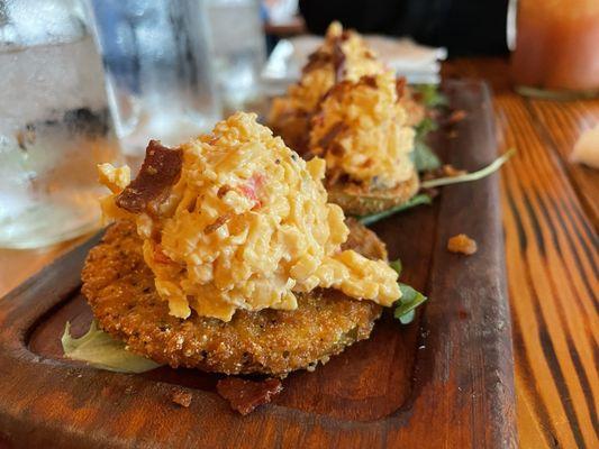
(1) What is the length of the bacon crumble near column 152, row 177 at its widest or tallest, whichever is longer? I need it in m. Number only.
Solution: 0.021
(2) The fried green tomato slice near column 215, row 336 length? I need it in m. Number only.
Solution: 0.078
